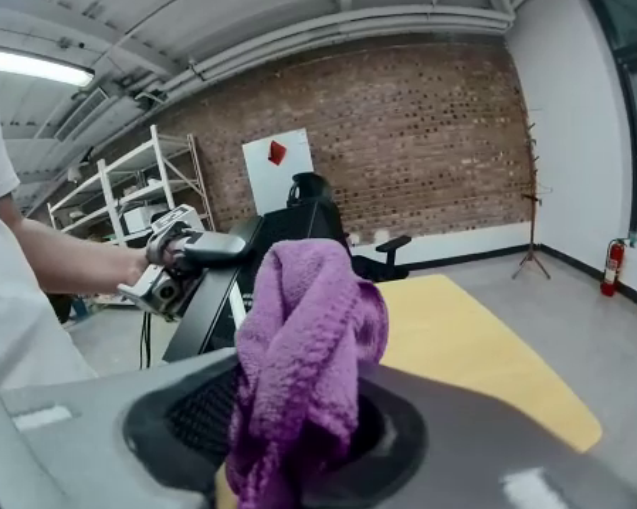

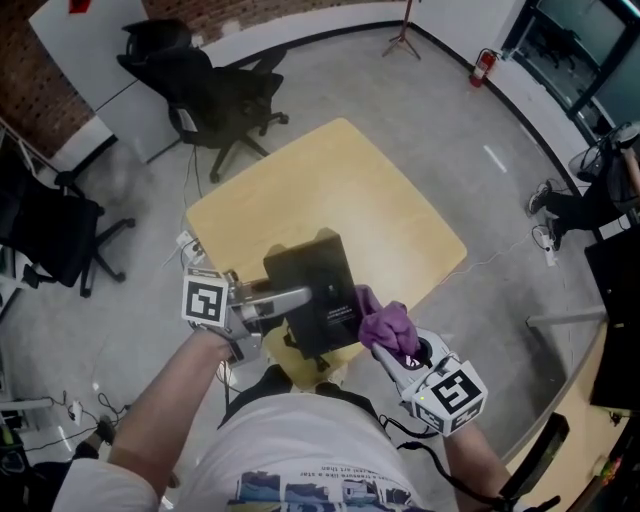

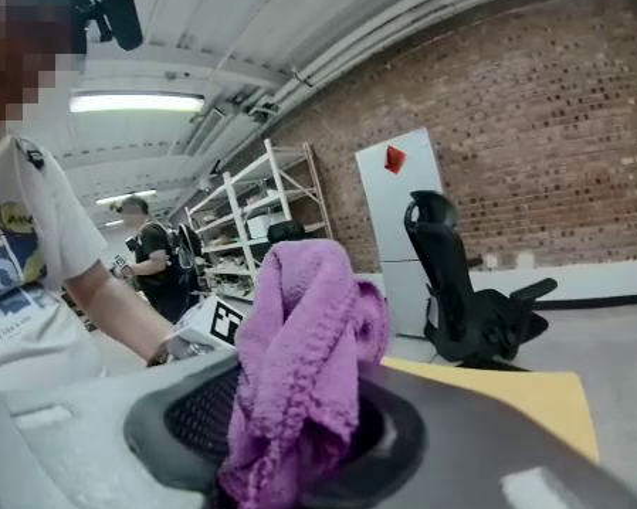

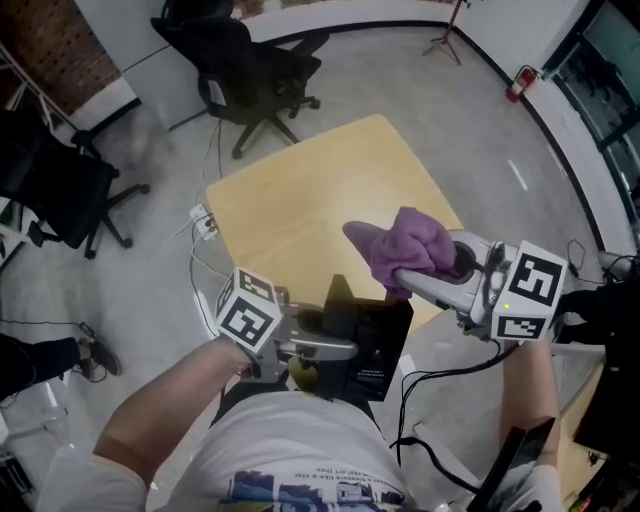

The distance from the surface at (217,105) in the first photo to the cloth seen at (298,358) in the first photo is 2.69 metres.
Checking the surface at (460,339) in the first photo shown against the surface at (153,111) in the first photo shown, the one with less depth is the surface at (460,339) in the first photo shown.
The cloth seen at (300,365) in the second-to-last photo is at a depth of 0.07 metres.
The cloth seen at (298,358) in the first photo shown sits 0.07 metres from the camera.
